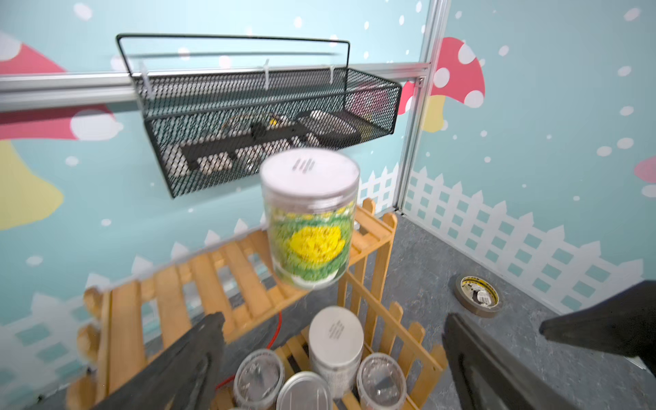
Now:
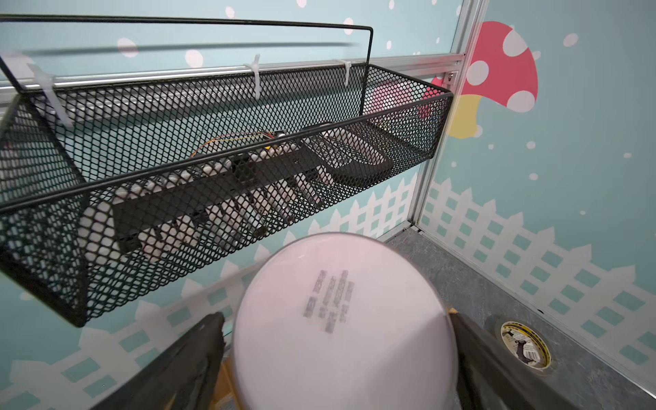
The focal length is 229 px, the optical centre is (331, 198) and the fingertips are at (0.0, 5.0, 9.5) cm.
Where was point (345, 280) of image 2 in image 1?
[310, 161]
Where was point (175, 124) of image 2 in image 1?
[212, 106]
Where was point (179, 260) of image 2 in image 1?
[221, 175]
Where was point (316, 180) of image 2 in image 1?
[306, 142]
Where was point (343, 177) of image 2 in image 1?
[324, 140]
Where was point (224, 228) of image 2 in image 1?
[247, 161]
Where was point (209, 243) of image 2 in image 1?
[238, 169]
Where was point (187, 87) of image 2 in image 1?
[221, 79]
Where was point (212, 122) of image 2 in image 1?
[236, 105]
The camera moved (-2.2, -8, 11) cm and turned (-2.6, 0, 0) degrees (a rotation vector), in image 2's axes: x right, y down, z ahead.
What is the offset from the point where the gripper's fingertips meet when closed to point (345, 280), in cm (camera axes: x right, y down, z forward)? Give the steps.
Match in image 1: (310, 161)
Lens distortion: small, but non-square pixels can throw off triangulation
Depth ≈ 9.3 cm
Right of the camera ≈ 0.6 cm
Down from the camera ≈ 3.1 cm
From the fingertips = (right, down, depth) - fingertips = (0.6, 3.1, 9.3) - (0.0, 5.0, 9.5) = (0.6, -1.9, -0.2) cm
Between the fingers? no
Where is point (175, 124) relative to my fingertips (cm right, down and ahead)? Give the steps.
Match in image 1: (212, 106)
Lens distortion: small
Corrected for the turn = (212, 106) rotated by (2.6, 0, 0) degrees = (210, 94)
Shift in x = 210 - 175 = 35 px
Pixels from centre = 210 - 331 = -121 px
Depth = (focal length · move right - pixels from centre · move ahead) / shift = (229 · (-2.2) - (-121) · 11) / 35 = (-503.8 - (-1331)) / 35 = 827.2 / 35 = 23.6 cm
Right of the camera ≈ -16.1 cm
Down from the camera ≈ -7.1 cm
From the fingertips = (right, down, depth) - fingertips = (-16.1, -7.1, 23.6) - (0.0, 5.0, 9.5) = (-16.1, -12.1, 14.1) cm
Between the fingers? no
